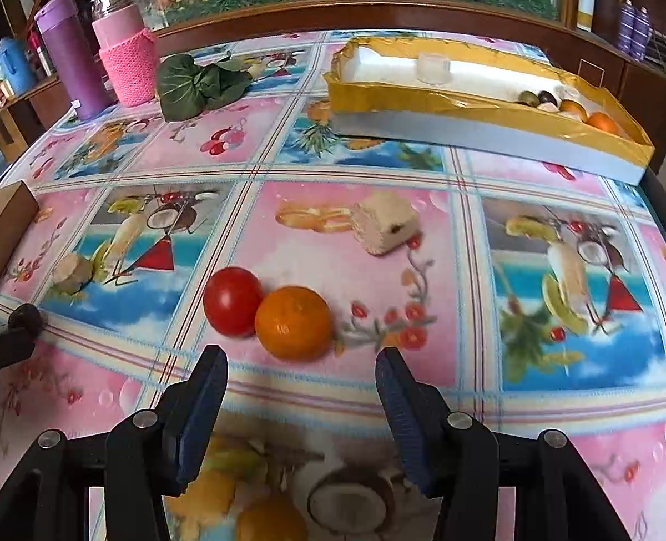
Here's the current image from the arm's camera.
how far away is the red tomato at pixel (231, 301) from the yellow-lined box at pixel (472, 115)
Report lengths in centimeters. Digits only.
20.3
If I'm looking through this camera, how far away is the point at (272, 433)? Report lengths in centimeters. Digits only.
13.1
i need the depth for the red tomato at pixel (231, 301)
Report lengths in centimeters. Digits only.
14.5
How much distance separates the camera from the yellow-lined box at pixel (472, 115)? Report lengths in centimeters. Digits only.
21.3
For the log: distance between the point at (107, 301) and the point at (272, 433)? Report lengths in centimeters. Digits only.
13.3
